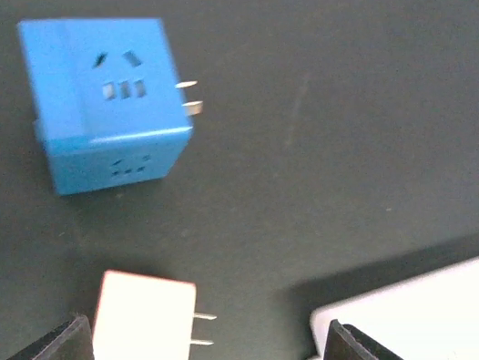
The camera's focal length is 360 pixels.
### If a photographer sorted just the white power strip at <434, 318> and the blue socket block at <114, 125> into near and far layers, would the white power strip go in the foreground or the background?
the background

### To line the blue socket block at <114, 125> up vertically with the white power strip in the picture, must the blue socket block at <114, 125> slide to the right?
yes

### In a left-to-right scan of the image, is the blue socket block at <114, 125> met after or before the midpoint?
before

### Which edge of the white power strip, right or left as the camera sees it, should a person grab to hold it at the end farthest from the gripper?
right

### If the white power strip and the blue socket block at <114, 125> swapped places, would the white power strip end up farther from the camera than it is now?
no

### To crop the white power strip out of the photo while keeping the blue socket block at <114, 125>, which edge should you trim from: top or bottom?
bottom

